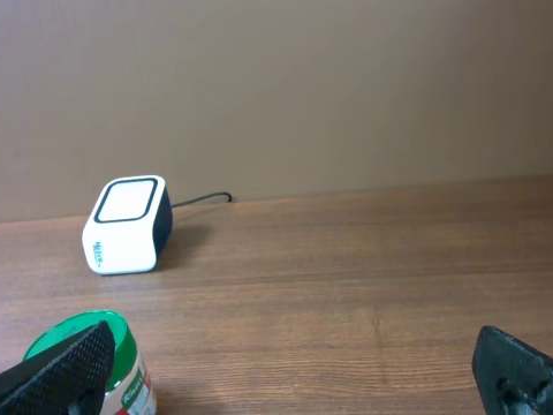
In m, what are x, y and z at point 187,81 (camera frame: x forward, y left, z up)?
(0.563, 0.133, 0.189)

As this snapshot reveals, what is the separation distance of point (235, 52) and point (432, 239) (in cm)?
37.7

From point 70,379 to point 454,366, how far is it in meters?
0.30

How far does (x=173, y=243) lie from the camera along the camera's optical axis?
1.778 ft

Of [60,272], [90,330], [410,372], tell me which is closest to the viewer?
[90,330]

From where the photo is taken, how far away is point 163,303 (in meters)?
0.42

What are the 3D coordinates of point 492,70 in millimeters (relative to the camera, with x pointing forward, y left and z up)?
(533, -319, 202)

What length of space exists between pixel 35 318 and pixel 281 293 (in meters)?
0.28

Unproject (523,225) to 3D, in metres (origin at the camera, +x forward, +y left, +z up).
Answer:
(0.473, -0.325, -0.023)

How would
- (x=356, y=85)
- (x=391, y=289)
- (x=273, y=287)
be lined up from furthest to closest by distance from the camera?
(x=356, y=85), (x=273, y=287), (x=391, y=289)

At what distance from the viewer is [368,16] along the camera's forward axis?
509mm

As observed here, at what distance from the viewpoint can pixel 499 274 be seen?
0.39m

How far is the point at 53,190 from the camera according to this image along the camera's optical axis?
659mm

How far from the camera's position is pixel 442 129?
1.892ft

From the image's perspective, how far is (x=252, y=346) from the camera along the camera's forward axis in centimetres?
34.4

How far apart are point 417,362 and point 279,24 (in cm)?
45.4

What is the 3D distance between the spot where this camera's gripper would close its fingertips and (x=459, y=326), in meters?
0.30

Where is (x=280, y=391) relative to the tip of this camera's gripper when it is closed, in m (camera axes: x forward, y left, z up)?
(0.202, 0.001, -0.112)

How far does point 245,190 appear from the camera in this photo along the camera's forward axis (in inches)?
25.30

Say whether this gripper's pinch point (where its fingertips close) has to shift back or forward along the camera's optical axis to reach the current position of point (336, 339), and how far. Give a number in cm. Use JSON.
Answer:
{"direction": "forward", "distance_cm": 24.5}

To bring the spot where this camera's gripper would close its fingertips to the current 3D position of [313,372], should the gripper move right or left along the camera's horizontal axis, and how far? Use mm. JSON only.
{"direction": "right", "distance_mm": 27}

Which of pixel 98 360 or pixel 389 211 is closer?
pixel 98 360

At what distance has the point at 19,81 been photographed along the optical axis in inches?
22.63

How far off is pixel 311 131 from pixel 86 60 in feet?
1.14

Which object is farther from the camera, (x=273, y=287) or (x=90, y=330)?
(x=273, y=287)

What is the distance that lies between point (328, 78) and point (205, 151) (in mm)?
226

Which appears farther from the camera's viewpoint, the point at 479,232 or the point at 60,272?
the point at 60,272
